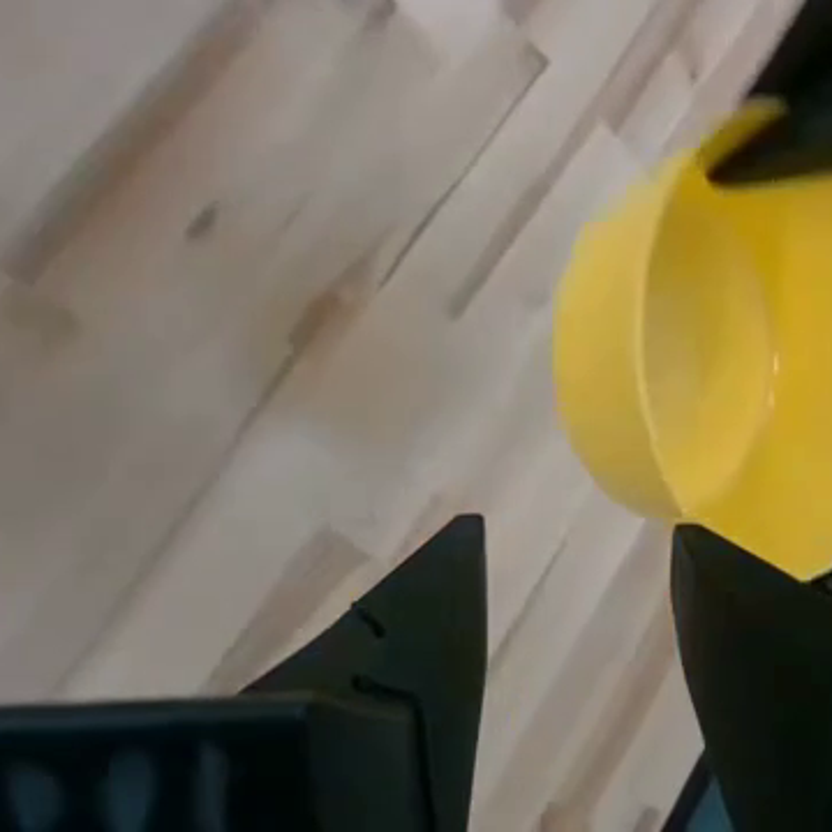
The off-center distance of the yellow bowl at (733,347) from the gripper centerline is 7cm right.
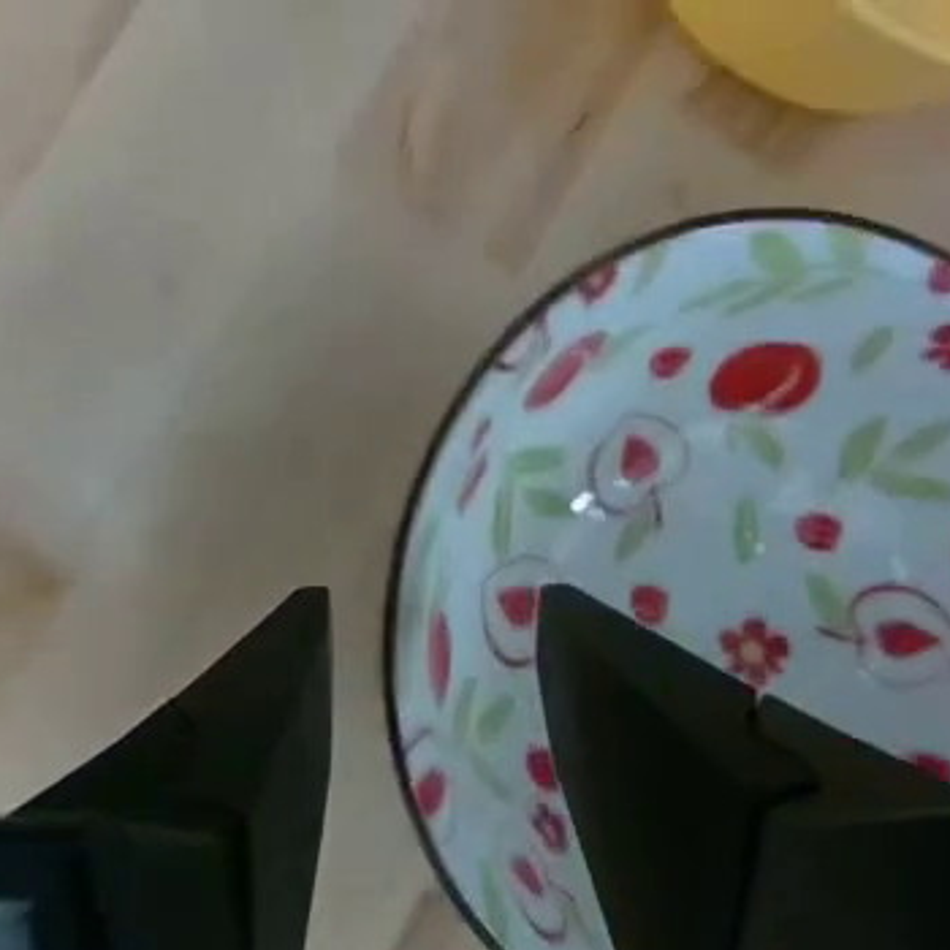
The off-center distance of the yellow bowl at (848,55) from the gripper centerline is 7cm right.
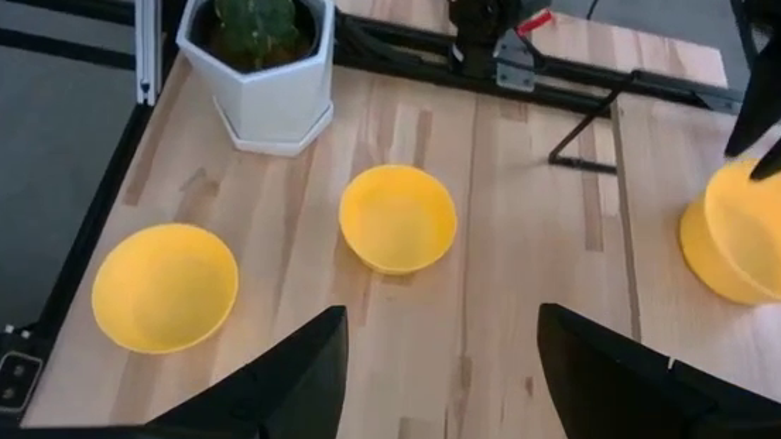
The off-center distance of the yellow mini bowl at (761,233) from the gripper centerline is 27cm right.
